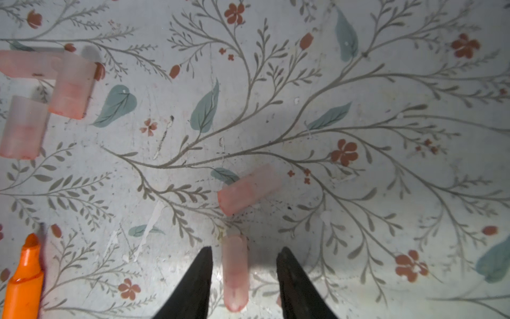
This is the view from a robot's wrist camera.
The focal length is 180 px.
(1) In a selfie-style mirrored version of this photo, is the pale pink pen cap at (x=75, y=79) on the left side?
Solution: no
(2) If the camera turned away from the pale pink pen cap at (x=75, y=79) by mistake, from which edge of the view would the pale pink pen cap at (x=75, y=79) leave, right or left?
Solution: left
